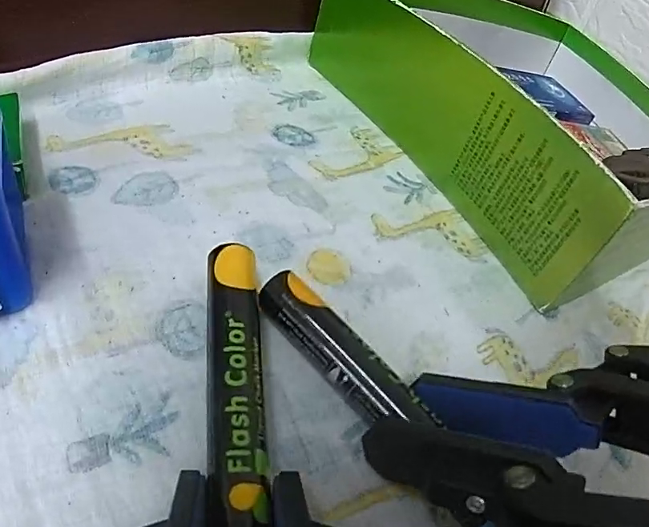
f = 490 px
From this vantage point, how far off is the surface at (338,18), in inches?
10.1 in

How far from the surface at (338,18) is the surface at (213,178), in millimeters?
132 mm

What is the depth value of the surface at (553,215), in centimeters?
18.2 cm

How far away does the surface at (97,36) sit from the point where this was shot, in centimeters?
21.1 cm

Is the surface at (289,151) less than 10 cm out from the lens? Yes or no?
no

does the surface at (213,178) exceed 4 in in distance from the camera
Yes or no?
yes

